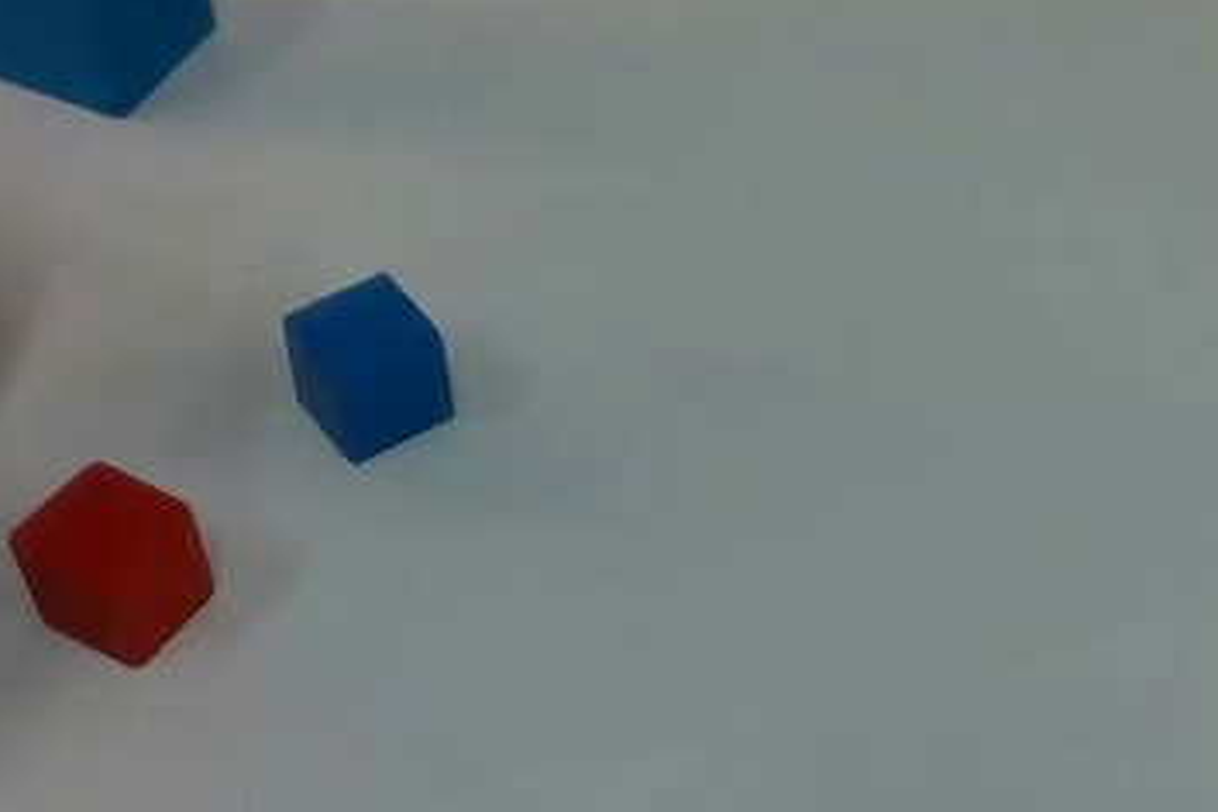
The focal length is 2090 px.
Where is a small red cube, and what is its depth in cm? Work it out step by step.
Location: (115, 562)
Edges: (52, 499), (181, 628)
Size in the image = √((181 - 52)² + (628 - 499)²) = 182 px
Actual size ≈ 4.0 cm
Depth = focal length · actual size / size in the image = 2090 · 4.0 / 182 = 45.9 cm
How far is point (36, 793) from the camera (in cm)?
45.2
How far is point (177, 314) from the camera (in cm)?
54.8
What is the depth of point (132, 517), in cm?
46.6
